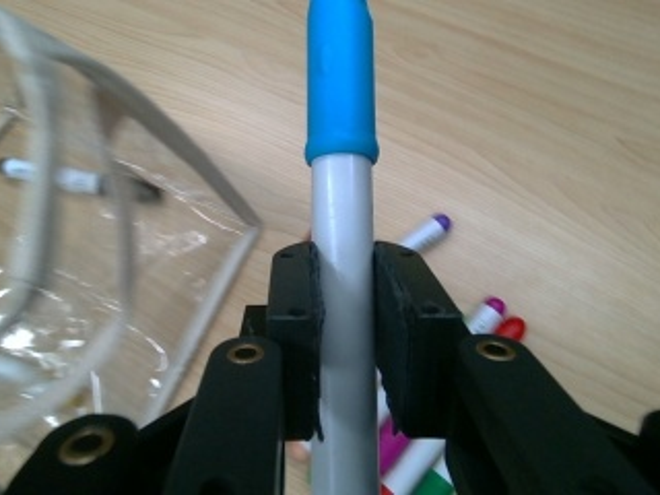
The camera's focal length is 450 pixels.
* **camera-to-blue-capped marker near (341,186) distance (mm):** 107
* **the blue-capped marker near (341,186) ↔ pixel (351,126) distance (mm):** 14
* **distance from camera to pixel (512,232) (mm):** 314
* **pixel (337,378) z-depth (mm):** 96
